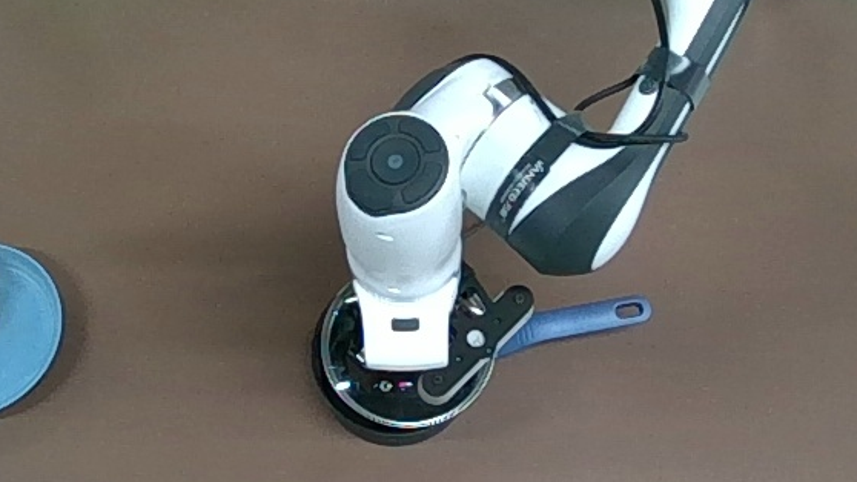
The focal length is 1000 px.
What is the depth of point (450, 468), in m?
1.055
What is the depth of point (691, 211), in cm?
114.7
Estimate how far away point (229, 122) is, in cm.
118.8
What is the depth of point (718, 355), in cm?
109.3
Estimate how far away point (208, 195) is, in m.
1.158
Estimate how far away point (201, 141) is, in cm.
118.2
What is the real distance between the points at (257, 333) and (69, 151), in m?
0.321
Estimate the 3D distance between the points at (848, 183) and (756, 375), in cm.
26.6
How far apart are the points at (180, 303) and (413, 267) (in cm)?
48.1
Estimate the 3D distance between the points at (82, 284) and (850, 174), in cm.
89.0
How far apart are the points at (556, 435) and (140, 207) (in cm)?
53.4
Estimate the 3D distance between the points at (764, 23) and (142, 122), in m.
0.763
